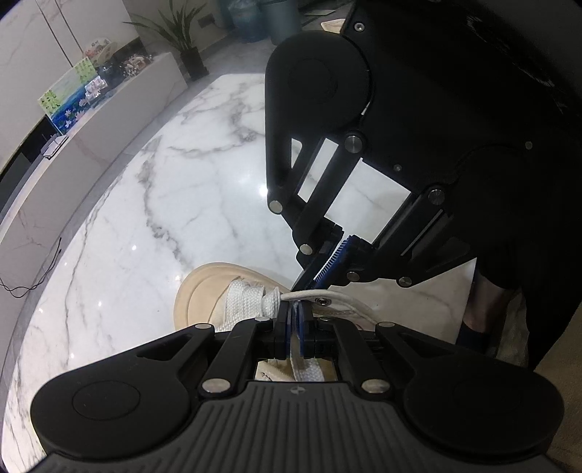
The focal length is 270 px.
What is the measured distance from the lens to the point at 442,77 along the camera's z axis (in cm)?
6.8

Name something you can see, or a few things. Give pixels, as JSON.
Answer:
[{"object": "flat white lace", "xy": [251, 302]}]

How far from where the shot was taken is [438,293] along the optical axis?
231mm

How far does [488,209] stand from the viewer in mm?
89

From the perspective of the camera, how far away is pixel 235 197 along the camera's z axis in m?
0.334

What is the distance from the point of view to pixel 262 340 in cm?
10.9

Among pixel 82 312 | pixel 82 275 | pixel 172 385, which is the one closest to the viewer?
pixel 172 385

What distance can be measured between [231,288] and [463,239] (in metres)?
0.149

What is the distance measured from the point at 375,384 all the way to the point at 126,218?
0.421 meters

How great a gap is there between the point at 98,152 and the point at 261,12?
4.887 feet

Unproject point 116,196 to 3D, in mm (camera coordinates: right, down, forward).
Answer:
(-315, -80, 397)

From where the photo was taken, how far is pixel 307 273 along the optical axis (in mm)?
148

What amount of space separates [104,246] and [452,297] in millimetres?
465

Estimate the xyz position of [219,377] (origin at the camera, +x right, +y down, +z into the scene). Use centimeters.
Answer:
(-2.0, 3.6, 6.4)

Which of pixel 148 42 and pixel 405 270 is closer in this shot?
pixel 405 270

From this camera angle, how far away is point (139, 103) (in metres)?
1.208

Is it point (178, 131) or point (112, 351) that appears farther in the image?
point (178, 131)

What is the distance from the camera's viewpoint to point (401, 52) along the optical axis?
0.069 meters
